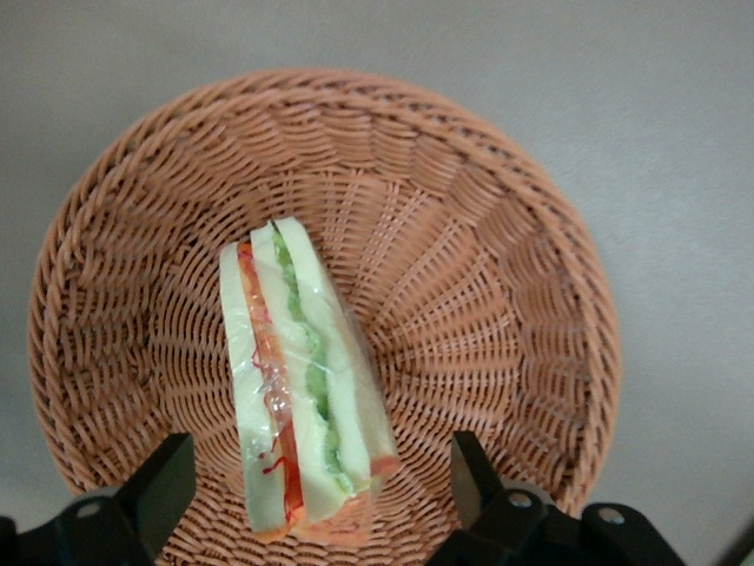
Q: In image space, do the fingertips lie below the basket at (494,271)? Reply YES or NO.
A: YES
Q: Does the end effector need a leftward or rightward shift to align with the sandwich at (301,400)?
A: left
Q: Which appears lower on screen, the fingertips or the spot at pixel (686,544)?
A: the spot at pixel (686,544)
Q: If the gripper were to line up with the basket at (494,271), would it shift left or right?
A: right
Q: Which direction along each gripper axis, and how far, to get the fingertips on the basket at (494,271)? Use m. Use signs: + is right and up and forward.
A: [+0.075, +0.047, +0.093]
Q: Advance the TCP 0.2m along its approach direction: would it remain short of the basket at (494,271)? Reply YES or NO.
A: NO
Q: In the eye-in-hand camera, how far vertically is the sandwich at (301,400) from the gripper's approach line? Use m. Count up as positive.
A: +0.004
